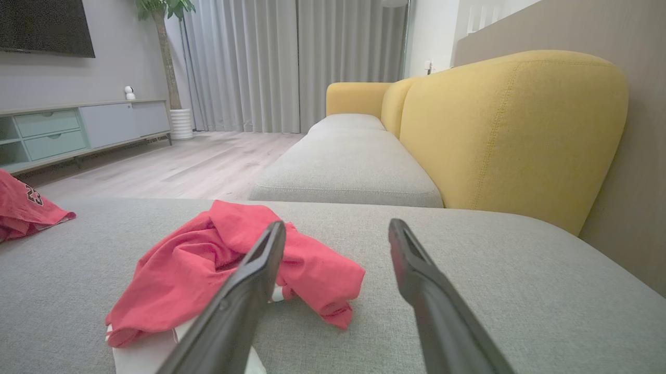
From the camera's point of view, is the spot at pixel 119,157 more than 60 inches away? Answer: Yes.
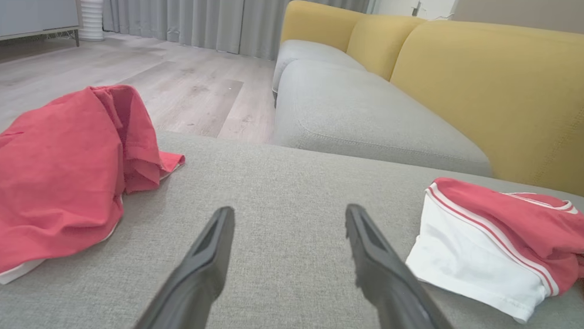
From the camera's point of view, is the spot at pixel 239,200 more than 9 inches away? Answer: Yes.
